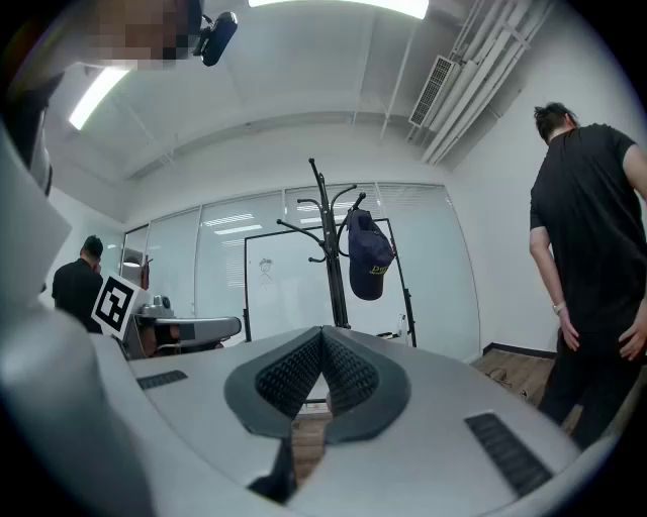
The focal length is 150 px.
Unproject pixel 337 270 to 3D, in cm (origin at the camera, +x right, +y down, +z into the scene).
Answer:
(4.8, 5.0, 54.8)

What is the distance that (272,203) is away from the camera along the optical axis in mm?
1627

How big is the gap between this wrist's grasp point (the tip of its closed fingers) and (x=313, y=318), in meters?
1.019

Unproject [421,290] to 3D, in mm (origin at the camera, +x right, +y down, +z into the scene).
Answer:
(1033, 363, 1450)

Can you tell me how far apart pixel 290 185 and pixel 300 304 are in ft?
4.436

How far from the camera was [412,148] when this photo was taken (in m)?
1.854

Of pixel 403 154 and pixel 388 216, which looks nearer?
pixel 388 216

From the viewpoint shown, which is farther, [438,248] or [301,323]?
[438,248]

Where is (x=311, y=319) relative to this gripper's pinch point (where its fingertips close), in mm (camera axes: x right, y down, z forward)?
(-79, 400, 936)

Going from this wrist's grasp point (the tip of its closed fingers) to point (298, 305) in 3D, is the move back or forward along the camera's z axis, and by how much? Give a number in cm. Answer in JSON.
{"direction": "forward", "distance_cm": 96.3}

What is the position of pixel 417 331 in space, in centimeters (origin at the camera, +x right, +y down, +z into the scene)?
(96.6, 78.5, 135.2)

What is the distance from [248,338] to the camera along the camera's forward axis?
3.312 ft

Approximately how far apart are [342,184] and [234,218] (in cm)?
131.4

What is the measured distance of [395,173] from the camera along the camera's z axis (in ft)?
5.715

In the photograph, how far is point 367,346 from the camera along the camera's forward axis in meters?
0.077

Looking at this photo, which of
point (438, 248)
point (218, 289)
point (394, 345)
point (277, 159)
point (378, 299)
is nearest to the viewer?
point (394, 345)

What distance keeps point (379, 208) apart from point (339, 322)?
1482mm

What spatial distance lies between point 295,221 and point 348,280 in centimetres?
88.3

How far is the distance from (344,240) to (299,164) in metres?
1.306

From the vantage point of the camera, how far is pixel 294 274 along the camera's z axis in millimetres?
1118

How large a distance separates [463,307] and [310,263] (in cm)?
186.6

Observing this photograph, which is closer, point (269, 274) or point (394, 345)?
point (394, 345)

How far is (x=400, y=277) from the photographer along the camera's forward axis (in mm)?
1061

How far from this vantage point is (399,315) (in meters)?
0.994

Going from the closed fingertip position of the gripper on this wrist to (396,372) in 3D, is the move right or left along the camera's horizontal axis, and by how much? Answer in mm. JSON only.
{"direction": "right", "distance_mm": 39}

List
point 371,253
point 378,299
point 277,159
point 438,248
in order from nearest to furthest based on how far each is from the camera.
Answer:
1. point 371,253
2. point 378,299
3. point 438,248
4. point 277,159

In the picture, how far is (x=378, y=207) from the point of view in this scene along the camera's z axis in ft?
5.378
